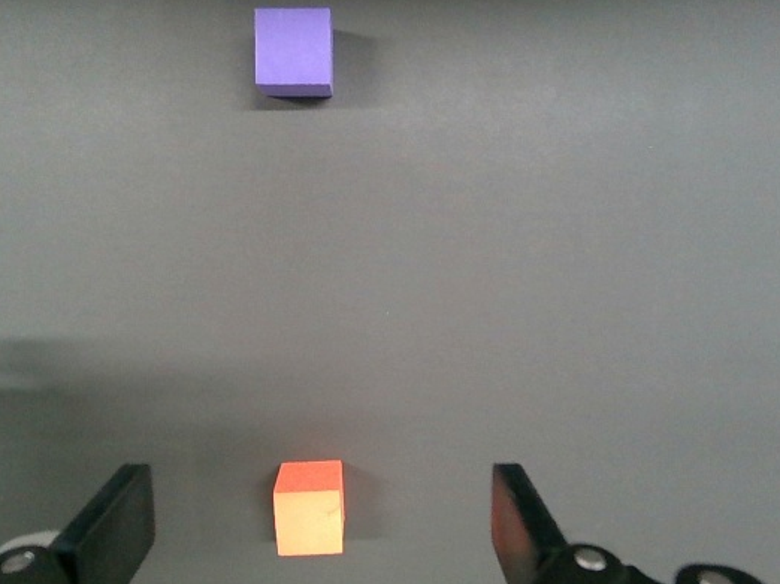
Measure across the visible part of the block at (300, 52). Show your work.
True span ≈ 6.5 cm
Opposite edges: (256, 52), (332, 52)
Apparent span = 332 − 256 = 76 px
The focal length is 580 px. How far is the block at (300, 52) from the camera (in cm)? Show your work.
Depth = focal length × true span ÷ apparent span = 580 × 6.5 ÷ 76 = 49.6 cm
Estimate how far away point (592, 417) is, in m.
0.578
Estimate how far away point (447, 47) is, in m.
0.531
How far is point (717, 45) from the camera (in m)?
0.530
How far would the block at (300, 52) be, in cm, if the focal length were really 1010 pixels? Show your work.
Depth = focal length × true span ÷ apparent span = 1010 × 6.5 ÷ 76 = 86.4 cm
